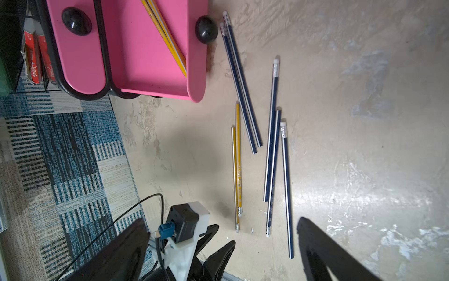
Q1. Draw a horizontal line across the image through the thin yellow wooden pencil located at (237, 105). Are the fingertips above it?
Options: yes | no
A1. no

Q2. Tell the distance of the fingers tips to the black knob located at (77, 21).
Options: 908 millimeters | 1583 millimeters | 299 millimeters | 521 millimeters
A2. 299 millimeters

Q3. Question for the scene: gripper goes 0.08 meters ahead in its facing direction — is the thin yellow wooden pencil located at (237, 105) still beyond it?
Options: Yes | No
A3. Yes

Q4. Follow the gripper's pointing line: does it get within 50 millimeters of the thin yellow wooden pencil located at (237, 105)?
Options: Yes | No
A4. Yes

